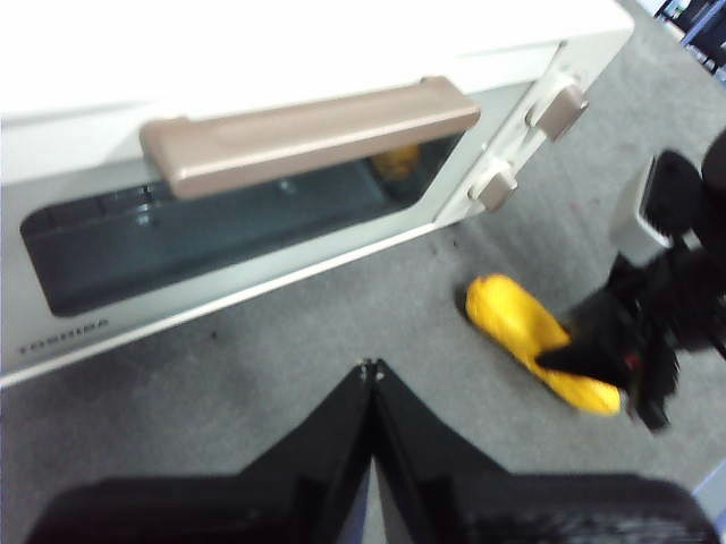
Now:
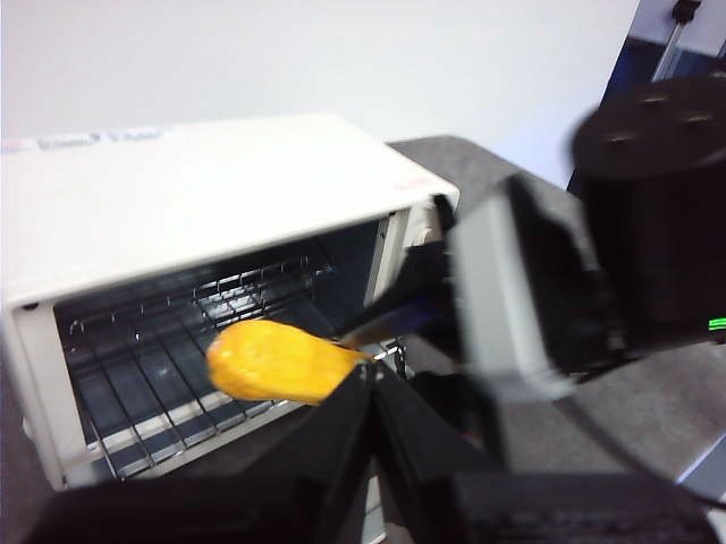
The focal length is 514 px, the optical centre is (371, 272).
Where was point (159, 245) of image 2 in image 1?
[144, 58]
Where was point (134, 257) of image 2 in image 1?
[95, 78]
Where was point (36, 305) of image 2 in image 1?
out of view
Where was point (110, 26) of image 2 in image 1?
out of view
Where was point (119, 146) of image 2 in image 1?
out of view
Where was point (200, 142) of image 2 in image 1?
out of view
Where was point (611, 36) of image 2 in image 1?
out of view
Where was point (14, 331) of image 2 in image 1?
out of view
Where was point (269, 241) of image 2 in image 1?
[341, 85]
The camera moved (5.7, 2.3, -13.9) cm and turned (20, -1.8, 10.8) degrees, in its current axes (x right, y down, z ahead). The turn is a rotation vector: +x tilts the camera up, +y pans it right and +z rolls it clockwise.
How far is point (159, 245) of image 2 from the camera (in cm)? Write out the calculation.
In image 1: (144, 58)
Lens distortion: small
Corrected for the turn = (144, 58) rotated by (-20, 1.8, -10.8) degrees = (160, 289)
Shift in y = 289 - 245 = 44 px
Pixels from centre = 289 - 272 = 17 px
Depth = (focal length * move down - pixels from centre * move ahead) / shift = (514 * 2.3 - 17 * (-13.9)) / 44 = (1182.2 - (-236.3)) / 44 = 1418.5 / 44 = 32.2 cm
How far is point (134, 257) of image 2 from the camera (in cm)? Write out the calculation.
In image 1: (95, 78)
Lens distortion: small
Corrected for the turn = (95, 78) rotated by (-20, 1.8, -10.8) degrees = (115, 315)
Shift in y = 315 - 257 = 58 px
Pixels from centre = 315 - 272 = 43 px
Depth = (focal length * move down - pixels from centre * move ahead) / shift = (514 * 2.3 - 43 * (-13.9)) / 58 = (1182.2 - (-597.7)) / 58 = 1779.9 / 58 = 30.7 cm
